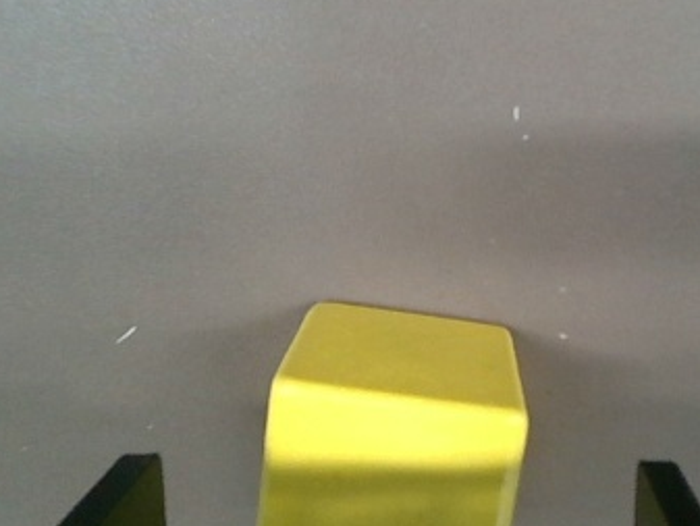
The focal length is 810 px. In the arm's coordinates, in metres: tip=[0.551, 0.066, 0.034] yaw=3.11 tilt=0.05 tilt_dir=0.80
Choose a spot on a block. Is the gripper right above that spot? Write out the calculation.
Block: at (393, 468)
Spot straight below the gripper: (407, 481)
Offset right in the image ≈ -0.002 m
Offset up in the image ≈ 0.006 m
Image right, in the arm's axes = (cos(yaw), sin(yaw)) = (cos(3.11), sin(3.11)) = (-1.000, 0.032)
Image up, in the arm's axes = (-sin(yaw), cos(yaw)) = (-0.032, -1.000)
Move = offset right * image right + offset up * image up = -0.002 * (-1.000, 0.032) + 0.006 * (-0.032, -1.000) = (0.002, -0.006) m
Goal = tip + move = (0.551, 0.066) + (0.002, -0.006) = (0.553, 0.060) m
Distance to move = sqrt(0.002^2 + (-0.006)^2) = 0.006 m
Lined up (within 0.02 m)? 0.006 < 0.02, so yes
